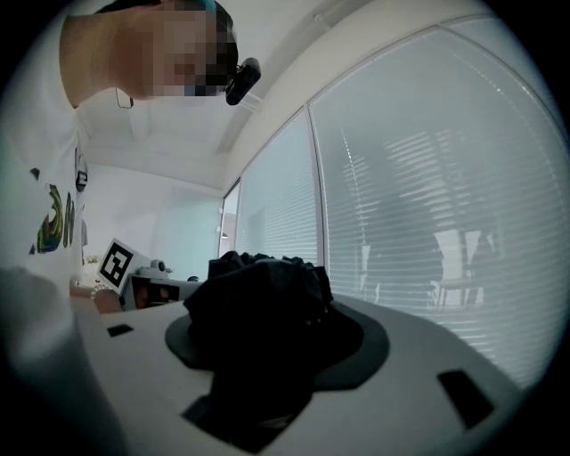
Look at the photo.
**Estimate the real-world distance between the spot at pixel (317,126) and the spot at pixel (219,107).**
~2.08 metres

**Which one is more distant from the lens: the spot at pixel (217,163) or the spot at pixel (193,249)?**
the spot at pixel (217,163)

**Order the spot at pixel (396,151) and the spot at pixel (253,209) by distance to the camera: which is closest?**
the spot at pixel (396,151)

**Which is closer to the camera if you compare the spot at pixel (219,107) and the spot at pixel (394,215)?**
the spot at pixel (394,215)

**Checking: how far is the spot at pixel (317,126) from my camera right now?**
~0.73 metres

